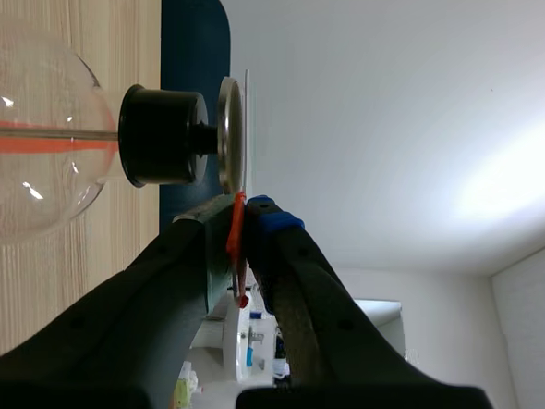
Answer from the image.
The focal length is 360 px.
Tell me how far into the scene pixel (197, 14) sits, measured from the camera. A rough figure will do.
approximately 2 ft
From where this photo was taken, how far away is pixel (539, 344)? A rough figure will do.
approximately 7 ft
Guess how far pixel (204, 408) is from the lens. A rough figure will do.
approximately 7 ft
